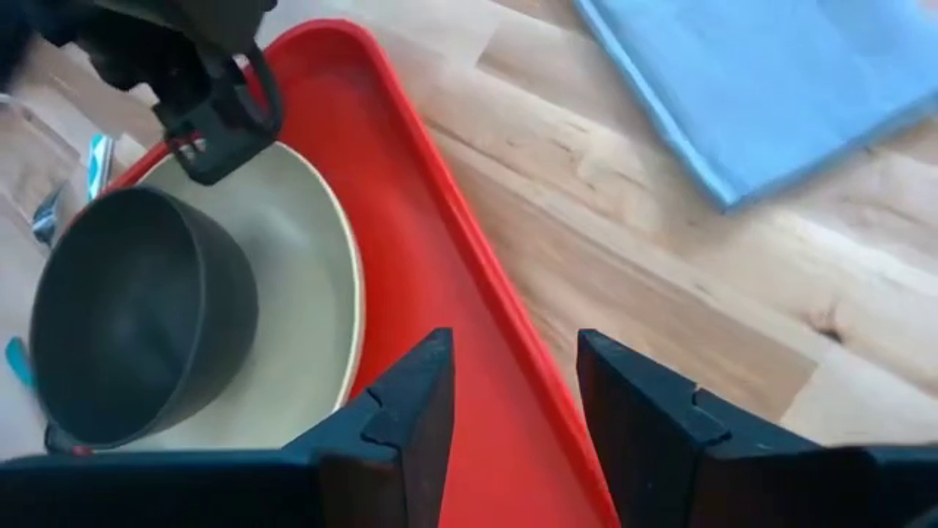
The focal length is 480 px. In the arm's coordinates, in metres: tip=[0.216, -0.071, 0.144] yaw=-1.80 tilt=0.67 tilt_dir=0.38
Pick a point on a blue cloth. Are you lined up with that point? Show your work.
Blue cloth: at (777, 81)
Where the gripper would land if it went straight down: (622, 349)
Offset right in the picture ≈ 0.080 m
Offset up in the picture ≈ 0.125 m
Picture right, in the arm's axes = (cos(yaw), sin(yaw)) = (cos(-1.80), sin(-1.80)) = (-0.227, -0.974)
Picture up, in the arm's axes = (-sin(yaw), cos(yaw)) = (0.974, -0.227)
Move = offset right × picture right + offset up × picture up = 0.080 × (-0.227, -0.974) + 0.125 × (0.974, -0.227) = (0.104, -0.106) m
Target = tip + move = (0.216, -0.071) + (0.104, -0.106) = (0.320, -0.177) m
Distance to move = √(0.104² + (-0.106)²) = 0.148 m
Lined up (within 0.02 m)? 0.148 ≥ 0.02, so no
